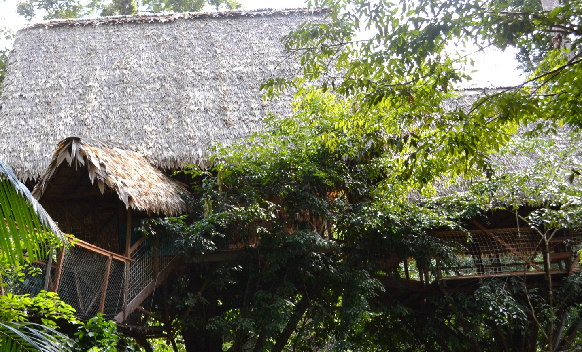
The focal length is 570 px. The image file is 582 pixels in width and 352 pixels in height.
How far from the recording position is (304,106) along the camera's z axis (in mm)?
6277

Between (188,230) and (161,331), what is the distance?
125 cm

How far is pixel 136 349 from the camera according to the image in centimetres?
483

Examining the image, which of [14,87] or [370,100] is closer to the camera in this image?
[370,100]

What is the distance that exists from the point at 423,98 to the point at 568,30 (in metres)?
0.99

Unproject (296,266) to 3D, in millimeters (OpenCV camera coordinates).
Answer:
(64, 1040, 6494)

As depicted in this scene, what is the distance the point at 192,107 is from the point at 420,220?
3642 millimetres

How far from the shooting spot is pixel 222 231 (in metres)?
6.30

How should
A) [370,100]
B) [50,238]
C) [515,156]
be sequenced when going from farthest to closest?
[515,156], [370,100], [50,238]

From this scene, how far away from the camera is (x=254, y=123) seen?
7950 mm

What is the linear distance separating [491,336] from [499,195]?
10.8 ft

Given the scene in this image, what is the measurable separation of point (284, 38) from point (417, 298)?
5.09 m

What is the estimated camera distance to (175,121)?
7.90 m

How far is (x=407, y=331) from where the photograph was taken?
8533 mm

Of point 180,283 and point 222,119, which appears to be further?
point 222,119

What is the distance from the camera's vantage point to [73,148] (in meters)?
5.29

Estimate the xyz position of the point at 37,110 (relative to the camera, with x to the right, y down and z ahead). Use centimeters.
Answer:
(-365, -94, 794)

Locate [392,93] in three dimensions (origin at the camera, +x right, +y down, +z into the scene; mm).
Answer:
(707, -579, 3996)

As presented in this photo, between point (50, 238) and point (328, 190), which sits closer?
point (50, 238)

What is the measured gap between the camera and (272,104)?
830cm

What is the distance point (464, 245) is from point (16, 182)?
6658mm

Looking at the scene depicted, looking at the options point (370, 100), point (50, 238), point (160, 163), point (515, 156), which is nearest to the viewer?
point (50, 238)

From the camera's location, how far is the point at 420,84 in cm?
398
